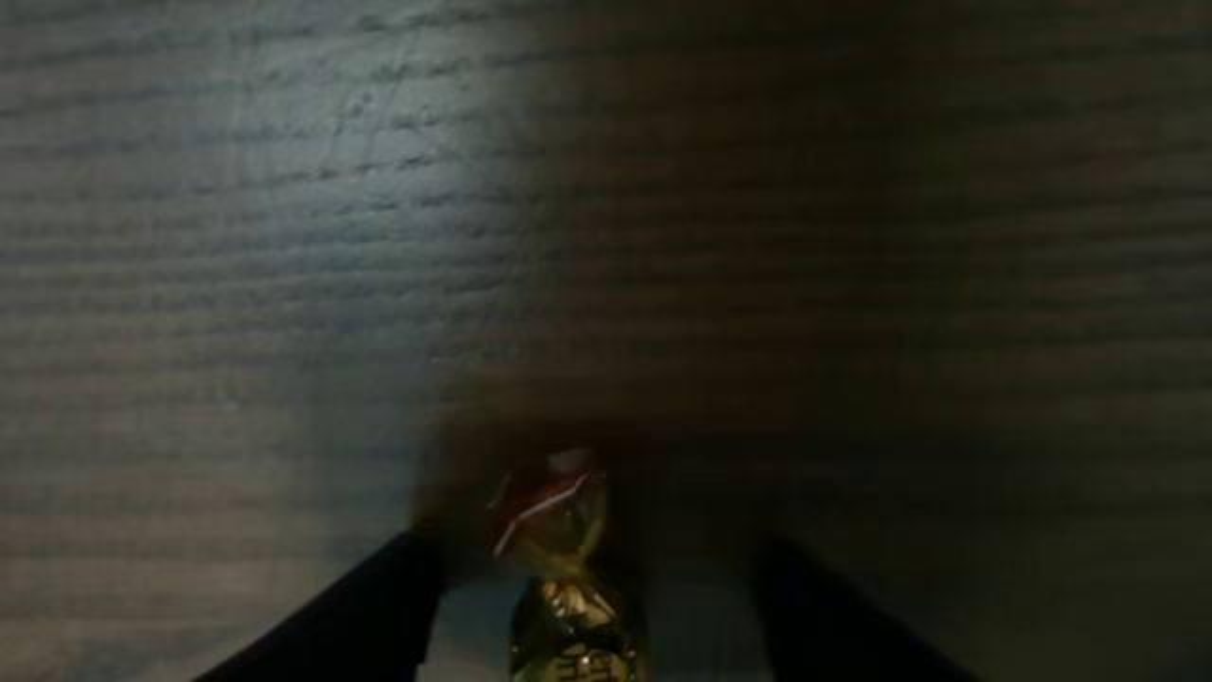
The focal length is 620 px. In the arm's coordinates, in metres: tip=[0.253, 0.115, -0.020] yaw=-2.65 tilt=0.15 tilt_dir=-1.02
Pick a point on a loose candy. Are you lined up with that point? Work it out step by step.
Loose candy: pixel (563, 567)
Spot straight below the gripper: (604, 537)
Gap right in the image ≈ -0.005 m
Gap up in the image ≈ 0.007 m (as if seen from straight overhead; perspective puts the point's pixel below the landing spot)
Image right, in the arm's axes = (cos(yaw), sin(yaw)) = (cos(-2.65), sin(-2.65)) = (-0.882, -0.472)
Image up, in the arm's axes = (-sin(yaw), cos(yaw)) = (0.472, -0.882)
Move = gap right * image right + gap up * image up = -0.005 * (-0.882, -0.472) + 0.007 * (0.472, -0.882) = (0.008, -0.004) m
New position = tip + move = (0.253, 0.115) + (0.008, -0.004) = (0.261, 0.111) m
Length of the move = sqrt(0.008^2 + (-0.004)^2) = 0.009 m
Lined up (within 0.02 m)? 0.009 < 0.02, so yes
